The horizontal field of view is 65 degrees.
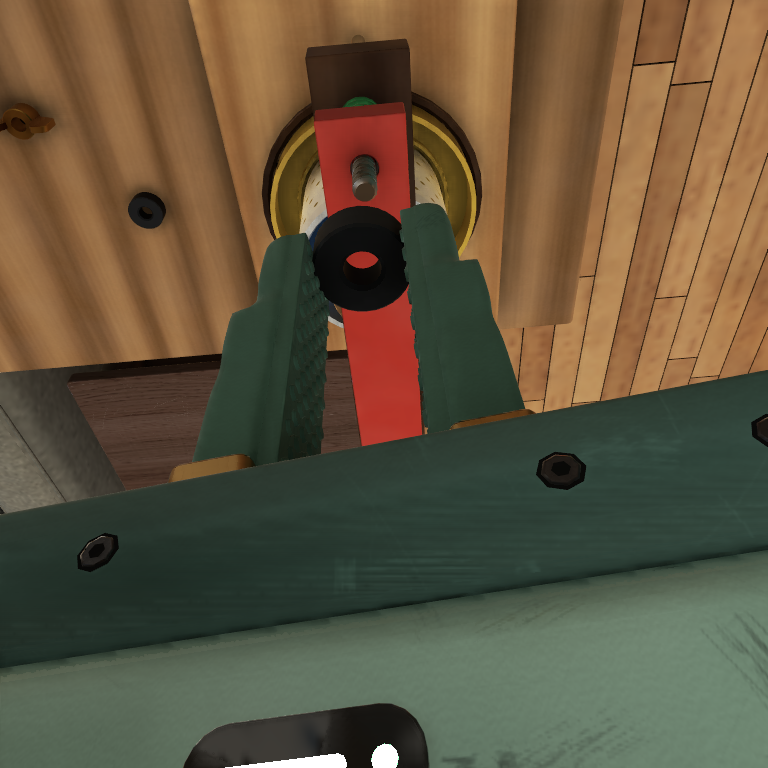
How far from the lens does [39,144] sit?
15.91 inches

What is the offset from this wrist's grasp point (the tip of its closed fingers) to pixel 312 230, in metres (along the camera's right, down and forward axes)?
(-0.033, -0.050, 0.171)

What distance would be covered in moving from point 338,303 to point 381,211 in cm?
2.4

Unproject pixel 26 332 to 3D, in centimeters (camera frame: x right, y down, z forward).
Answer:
(-29.9, -4.3, 50.4)

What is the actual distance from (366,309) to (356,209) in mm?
24

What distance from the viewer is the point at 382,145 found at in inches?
7.91

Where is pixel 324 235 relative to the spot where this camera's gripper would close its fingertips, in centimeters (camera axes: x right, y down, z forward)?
(-0.8, -0.2, -1.1)

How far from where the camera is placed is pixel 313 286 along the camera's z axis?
0.14m

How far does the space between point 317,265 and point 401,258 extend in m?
0.02

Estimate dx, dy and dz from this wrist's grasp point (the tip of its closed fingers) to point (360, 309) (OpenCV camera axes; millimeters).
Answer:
(-1, 13, 1)

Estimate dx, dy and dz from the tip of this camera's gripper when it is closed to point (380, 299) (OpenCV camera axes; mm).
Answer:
(4, 11, -1)

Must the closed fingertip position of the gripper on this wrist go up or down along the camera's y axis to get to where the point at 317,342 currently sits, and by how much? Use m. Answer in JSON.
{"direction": "down", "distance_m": 0.023}

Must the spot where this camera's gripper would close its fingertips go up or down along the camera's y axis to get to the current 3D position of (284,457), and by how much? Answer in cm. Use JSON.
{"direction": "down", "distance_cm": 4.3}

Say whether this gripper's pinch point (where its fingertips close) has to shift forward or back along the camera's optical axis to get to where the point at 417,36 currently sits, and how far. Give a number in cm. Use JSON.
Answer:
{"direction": "forward", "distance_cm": 19.2}

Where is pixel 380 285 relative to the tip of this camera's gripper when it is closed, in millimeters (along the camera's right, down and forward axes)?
(4, 8, -3)

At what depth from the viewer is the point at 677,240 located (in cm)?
135.2

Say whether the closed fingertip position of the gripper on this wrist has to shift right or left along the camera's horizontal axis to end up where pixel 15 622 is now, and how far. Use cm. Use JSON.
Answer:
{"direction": "left", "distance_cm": 3.2}

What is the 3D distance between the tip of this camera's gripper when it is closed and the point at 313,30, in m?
0.25

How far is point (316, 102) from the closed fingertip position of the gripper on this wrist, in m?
0.12

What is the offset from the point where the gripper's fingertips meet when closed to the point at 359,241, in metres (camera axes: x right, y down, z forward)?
(0.000, -0.001, -0.011)
